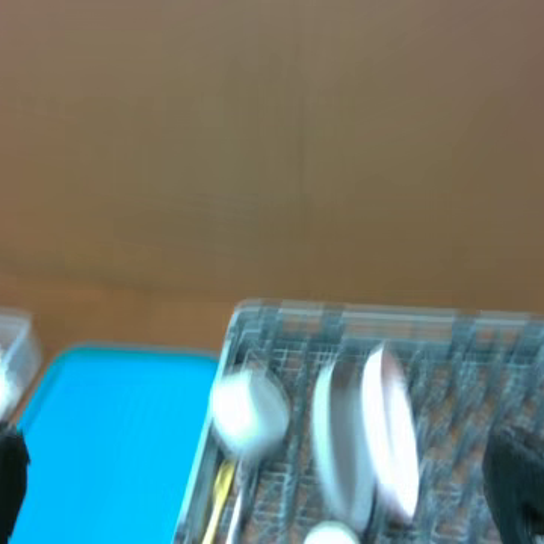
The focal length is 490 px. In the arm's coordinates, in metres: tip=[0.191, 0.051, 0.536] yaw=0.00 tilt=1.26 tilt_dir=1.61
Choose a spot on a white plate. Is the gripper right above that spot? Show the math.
White plate: pixel (334, 458)
Spot straight below the gripper: below the image
Gap right in the image ≈ 0.042 m
Gap up in the image ≈ 0.193 m
Image right, in the arm's axes = (cos(yaw), sin(yaw)) = (cos(0.00), sin(0.00)) = (1.000, 0.000)
Image up, in the arm's axes = (-sin(yaw), cos(yaw)) = (0.000, 1.000)
Move = gap right × image right + gap up × image up = 0.042 × (1.000, 0.000) + 0.193 × (0.000, 1.000) = (0.042, 0.193) m
Target = tip + move = (0.191, 0.051) + (0.042, 0.193) = (0.233, 0.244) m
Length of the move = √(0.042² + 0.193²) = 0.198 m
Lined up (within 0.02 m)? 0.198 ≥ 0.02, so no
